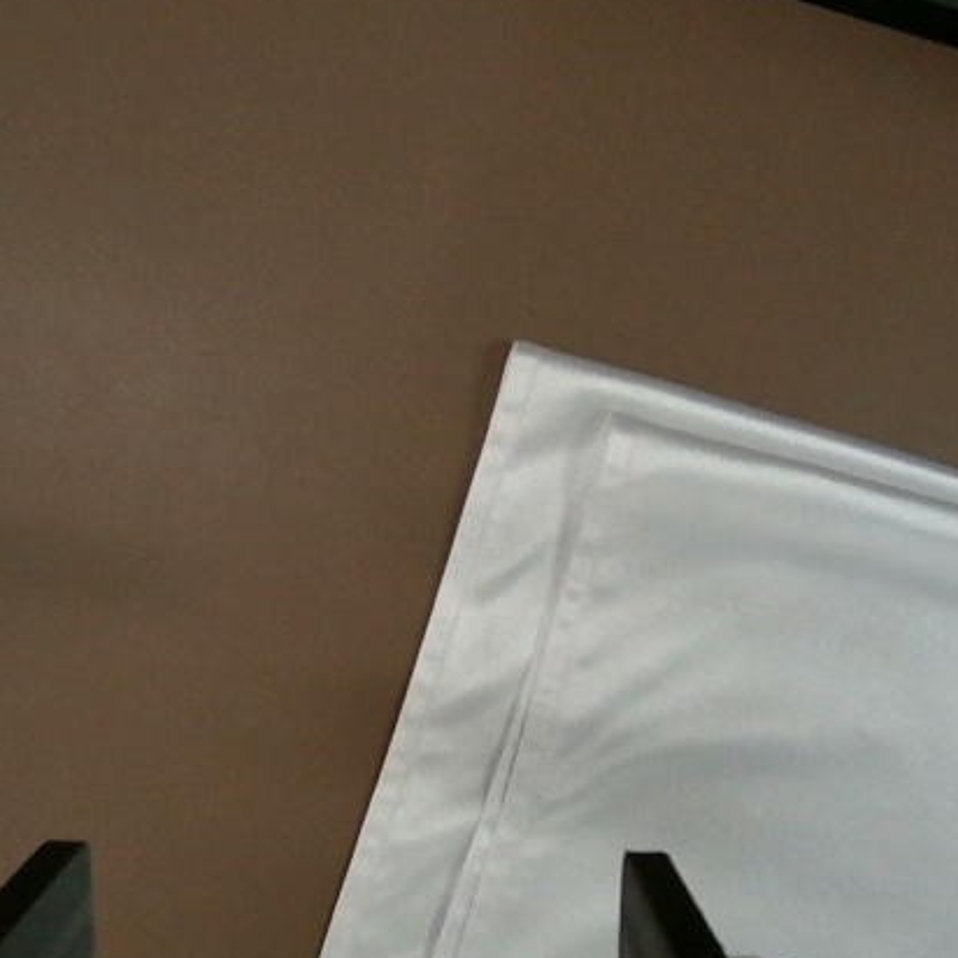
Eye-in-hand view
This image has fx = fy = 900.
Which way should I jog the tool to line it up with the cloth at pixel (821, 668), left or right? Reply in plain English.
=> To center on the cloth at pixel (821, 668), the arm must translate right.
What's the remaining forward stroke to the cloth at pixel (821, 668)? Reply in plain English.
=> Moving straight along its axis, the tool tip reaches the level of the cloth at pixel (821, 668) after 0.196 m.
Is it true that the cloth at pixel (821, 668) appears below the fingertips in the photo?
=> No.
